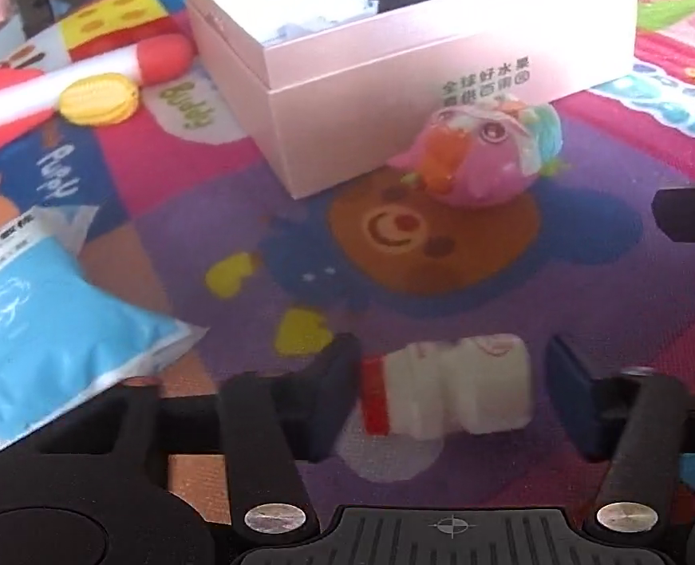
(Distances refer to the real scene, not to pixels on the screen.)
[INFO] distance the spot at x=531, y=349 to the spot at x=617, y=478: 11.0 cm
[INFO] the spot at x=531, y=349 z distance from camera: 17.6 cm
[INFO] distance from camera to the spot at x=355, y=175: 25.3 cm
[INFO] the spot at x=380, y=308 range from camera: 20.0 cm
